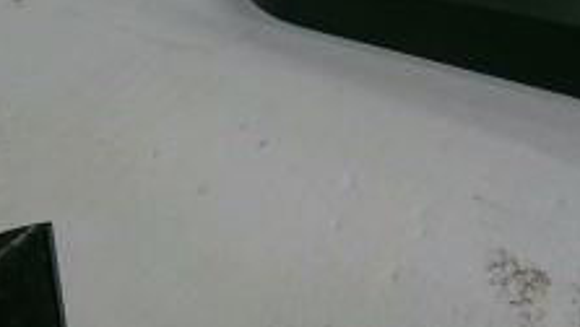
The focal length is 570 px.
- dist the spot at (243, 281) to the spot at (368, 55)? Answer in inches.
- approx. 5.1 inches
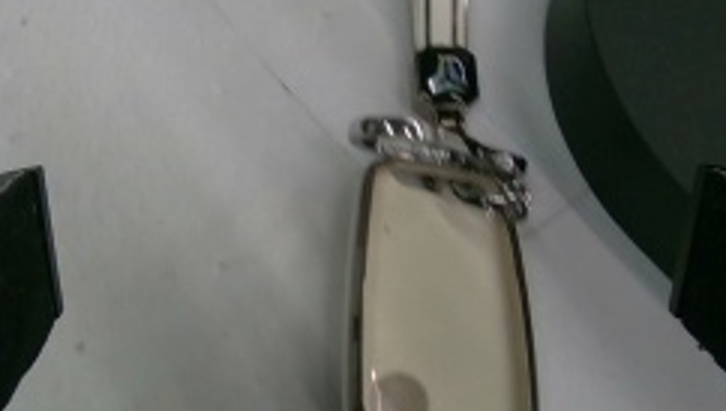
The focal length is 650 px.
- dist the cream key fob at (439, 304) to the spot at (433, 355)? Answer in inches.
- approx. 0.4 inches
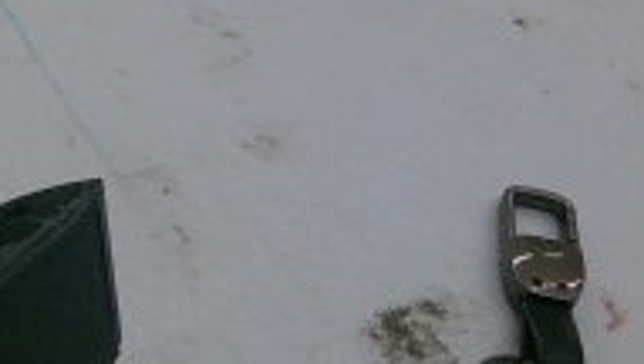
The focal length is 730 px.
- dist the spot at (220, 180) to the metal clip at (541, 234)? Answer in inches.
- approx. 3.6 inches
